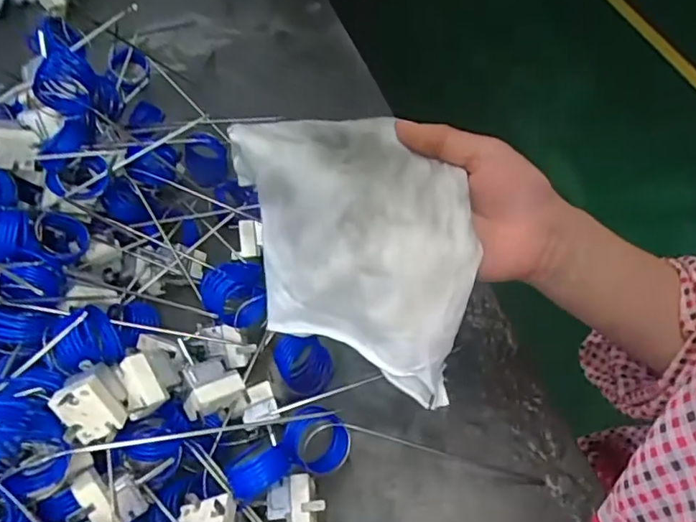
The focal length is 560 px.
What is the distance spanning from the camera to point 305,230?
30.8 cm

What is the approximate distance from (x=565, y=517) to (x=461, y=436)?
0.293 ft

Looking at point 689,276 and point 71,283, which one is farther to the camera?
point 71,283

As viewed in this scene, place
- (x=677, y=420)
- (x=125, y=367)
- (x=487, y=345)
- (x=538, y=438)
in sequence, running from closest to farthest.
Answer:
(x=677, y=420) < (x=125, y=367) < (x=538, y=438) < (x=487, y=345)

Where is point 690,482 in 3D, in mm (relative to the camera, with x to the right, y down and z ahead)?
(144, 93, 222)

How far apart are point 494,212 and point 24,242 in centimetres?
33.4

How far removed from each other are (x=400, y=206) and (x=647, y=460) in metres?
0.170

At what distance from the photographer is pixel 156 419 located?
38.7 centimetres

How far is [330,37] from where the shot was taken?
690mm

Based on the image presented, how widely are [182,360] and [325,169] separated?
19.6 centimetres

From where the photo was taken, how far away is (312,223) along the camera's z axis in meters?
0.305

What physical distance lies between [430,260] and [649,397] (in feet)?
0.616

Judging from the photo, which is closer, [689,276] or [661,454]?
[661,454]

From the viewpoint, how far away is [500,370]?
1.451 ft

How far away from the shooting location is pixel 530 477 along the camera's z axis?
391mm

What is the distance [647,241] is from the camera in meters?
1.495

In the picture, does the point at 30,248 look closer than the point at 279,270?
No

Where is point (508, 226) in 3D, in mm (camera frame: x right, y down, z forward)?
(92, -20, 317)

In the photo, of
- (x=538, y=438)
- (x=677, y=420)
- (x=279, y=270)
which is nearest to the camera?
(x=677, y=420)

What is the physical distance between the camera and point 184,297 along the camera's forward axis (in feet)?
1.675

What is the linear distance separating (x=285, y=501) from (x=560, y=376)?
0.566m

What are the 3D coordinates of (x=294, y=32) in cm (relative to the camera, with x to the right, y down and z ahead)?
(-6.5, -27.9, 70.9)

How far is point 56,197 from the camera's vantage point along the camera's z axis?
1.525ft
